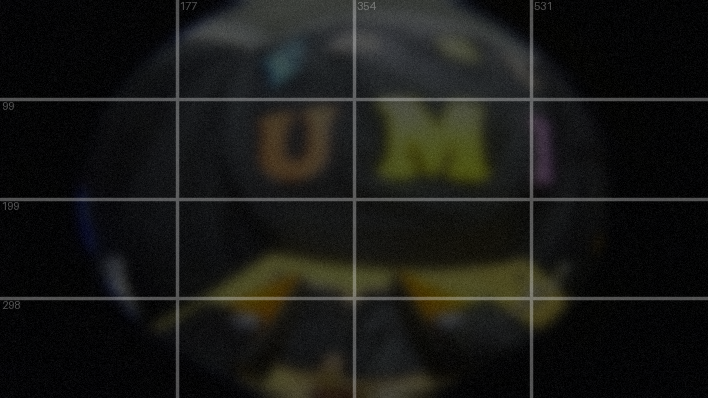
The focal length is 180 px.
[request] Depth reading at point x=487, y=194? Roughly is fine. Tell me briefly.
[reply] Maybe 17 inches.
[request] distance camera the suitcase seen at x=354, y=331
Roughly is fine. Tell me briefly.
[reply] It's about 9 inches away.
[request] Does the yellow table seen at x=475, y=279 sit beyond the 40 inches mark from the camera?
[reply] no
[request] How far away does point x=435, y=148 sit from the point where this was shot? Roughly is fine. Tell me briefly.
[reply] Looks like 17 inches.
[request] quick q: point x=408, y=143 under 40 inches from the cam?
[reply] yes
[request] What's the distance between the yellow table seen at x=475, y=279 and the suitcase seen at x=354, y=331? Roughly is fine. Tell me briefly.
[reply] Just about 17 inches.
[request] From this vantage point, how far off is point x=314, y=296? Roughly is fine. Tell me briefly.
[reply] Around 14 inches.
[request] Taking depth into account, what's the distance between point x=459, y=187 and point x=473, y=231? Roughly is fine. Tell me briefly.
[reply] That's roughly 7 inches.
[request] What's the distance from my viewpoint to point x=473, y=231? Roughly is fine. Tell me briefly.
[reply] 18 inches, roughly.
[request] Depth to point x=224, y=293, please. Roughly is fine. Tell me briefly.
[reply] That's 13 inches.
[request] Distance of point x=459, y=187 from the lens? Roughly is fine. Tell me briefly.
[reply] Approximately 17 inches.
